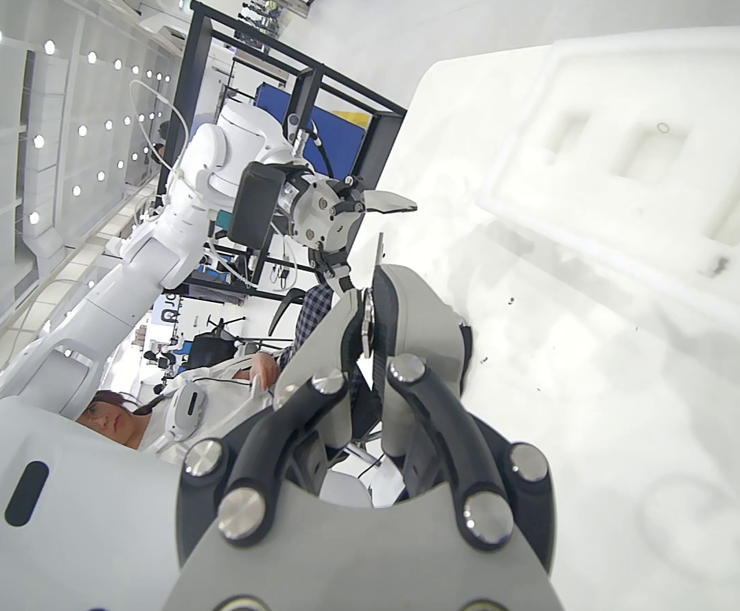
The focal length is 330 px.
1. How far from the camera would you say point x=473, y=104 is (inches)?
Point x=473, y=104 sits about 19.6 in away.
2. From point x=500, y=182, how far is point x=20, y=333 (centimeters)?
Looks like 536.6 cm.
